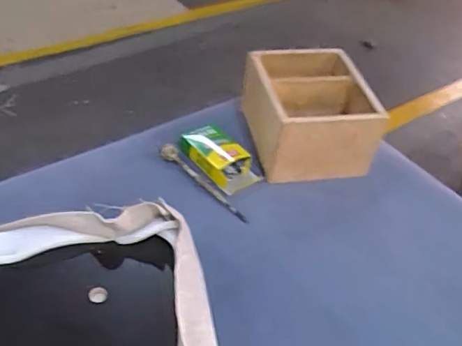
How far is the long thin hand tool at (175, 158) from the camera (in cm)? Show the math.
Opposite edges: (159, 150), (248, 220)
Physical span across the line of sight ≈ 18.9 cm
Span in pixels = √((248 - 159)² + (220 - 150)²) = 113 px
Focal length ≈ 490 px
Depth = focal length · physical span / span in pixels = 490 · 18.9 / 113 = 82.0 cm
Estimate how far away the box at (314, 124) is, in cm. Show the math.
Opposite edges: (244, 115), (388, 115)
Physical span across the line of sight ≈ 26.1 cm
Span in pixels = 388 - 244 = 144 px
Depth = focal length · physical span / span in pixels = 490 · 26.1 / 144 = 88.8 cm
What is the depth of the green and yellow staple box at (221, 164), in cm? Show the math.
Opposite edges: (192, 130), (249, 185)
Physical span across the line of sight ≈ 14.0 cm
Span in pixels = √((249 - 192)² + (185 - 130)²) = 79 px
Depth = focal length · physical span / span in pixels = 490 · 14.0 / 79 = 86.8 cm
